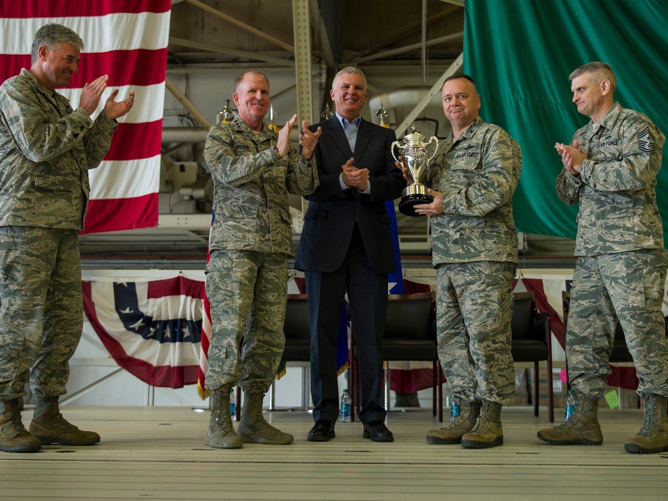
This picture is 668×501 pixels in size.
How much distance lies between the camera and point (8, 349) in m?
2.51

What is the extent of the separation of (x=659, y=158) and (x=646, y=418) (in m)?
1.05

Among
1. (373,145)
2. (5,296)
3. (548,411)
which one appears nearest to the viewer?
(5,296)

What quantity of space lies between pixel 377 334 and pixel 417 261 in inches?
261

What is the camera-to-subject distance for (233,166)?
8.98 feet

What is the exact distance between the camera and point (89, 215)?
5.18m

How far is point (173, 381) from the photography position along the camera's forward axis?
20.8ft

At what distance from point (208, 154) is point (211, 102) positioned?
846 centimetres

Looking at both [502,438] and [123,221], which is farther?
[123,221]

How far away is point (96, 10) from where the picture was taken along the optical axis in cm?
528

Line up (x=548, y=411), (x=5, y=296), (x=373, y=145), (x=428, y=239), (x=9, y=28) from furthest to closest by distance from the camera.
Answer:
1. (x=428, y=239)
2. (x=9, y=28)
3. (x=548, y=411)
4. (x=373, y=145)
5. (x=5, y=296)

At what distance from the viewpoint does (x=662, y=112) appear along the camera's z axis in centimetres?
487

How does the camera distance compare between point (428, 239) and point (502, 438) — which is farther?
point (428, 239)

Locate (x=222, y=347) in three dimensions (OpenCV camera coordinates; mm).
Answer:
(-448, 388, 2665)

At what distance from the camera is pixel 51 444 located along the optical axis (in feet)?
8.95

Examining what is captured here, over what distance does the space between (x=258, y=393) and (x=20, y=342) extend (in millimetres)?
949

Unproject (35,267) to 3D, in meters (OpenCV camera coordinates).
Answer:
(-1.16, 0.07, 2.57)

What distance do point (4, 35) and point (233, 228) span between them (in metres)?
3.77

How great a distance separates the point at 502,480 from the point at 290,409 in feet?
11.0

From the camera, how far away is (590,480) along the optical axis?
6.24 ft

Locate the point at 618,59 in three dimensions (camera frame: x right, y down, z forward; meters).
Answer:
(2.12, -1.42, 4.92)

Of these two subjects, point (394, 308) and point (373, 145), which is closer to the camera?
point (373, 145)

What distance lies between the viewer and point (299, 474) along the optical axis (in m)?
1.98
